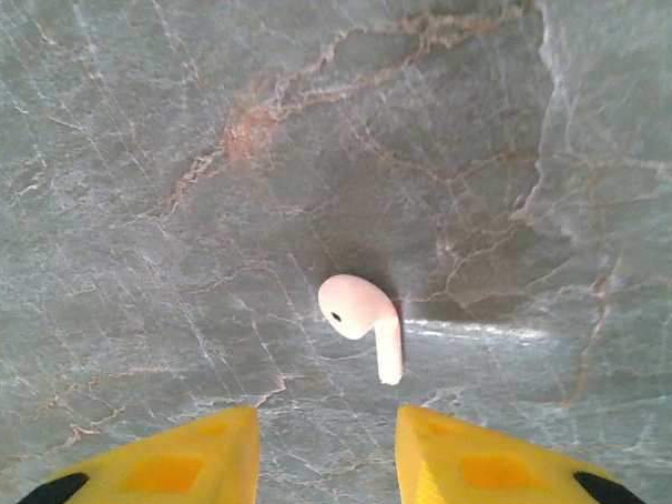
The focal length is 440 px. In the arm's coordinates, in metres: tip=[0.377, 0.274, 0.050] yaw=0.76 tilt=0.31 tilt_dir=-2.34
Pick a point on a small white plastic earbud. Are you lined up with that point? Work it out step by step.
Small white plastic earbud: at (355, 305)
Where the gripper would land: (359, 348)
Error right in the image ≈ 0.000 m
Error up in the image ≈ 0.017 m
Image right, in the arm's axes = (cos(yaw), sin(yaw)) = (cos(0.76), sin(0.76)) = (0.725, 0.689)
Image up, in the arm's axes = (-sin(yaw), cos(yaw)) = (-0.689, 0.725)
Move = error right × image right + error up × image up = 0.000 × (0.725, 0.689) + 0.017 × (-0.689, 0.725) = (-0.012, 0.012) m
Target = tip + move = (0.377, 0.274) + (-0.012, 0.012) = (0.365, 0.286) m
Distance to move = √((-0.012)² + 0.012²) = 0.017 m
Lined up (within 0.02 m)? 0.017 < 0.02, so yes
